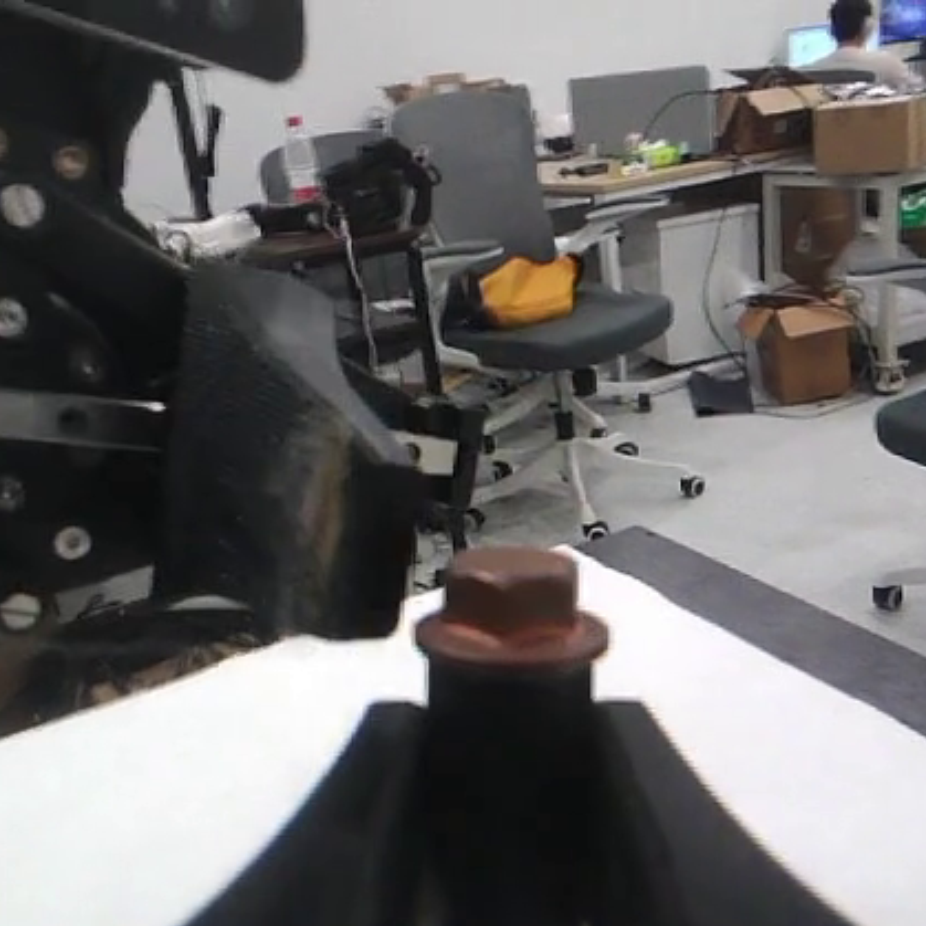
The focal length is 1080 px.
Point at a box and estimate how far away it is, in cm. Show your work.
Location: (803, 337)
Edges: (793, 303), (804, 400)
Size in pixels = √((804 − 793)² + (400 − 303)²) = 98 px
Physical size ≈ 31.1 cm
Distance = focal length × physical size ÷ size in pixels = 1080 × 31.1 ÷ 98 = 342.7 cm
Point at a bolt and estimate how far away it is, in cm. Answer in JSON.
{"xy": [509, 617], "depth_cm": 10.5}
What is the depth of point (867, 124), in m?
3.215
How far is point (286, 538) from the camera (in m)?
0.141
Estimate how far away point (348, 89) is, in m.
4.534
